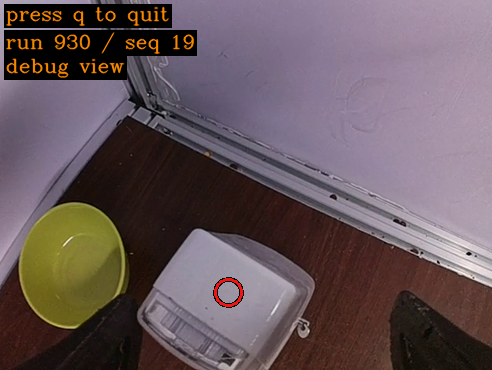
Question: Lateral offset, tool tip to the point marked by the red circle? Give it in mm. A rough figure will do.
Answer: Left: 11 millimetres.

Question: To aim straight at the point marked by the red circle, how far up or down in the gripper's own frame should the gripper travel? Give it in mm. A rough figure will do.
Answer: Up: 15 millimetres.

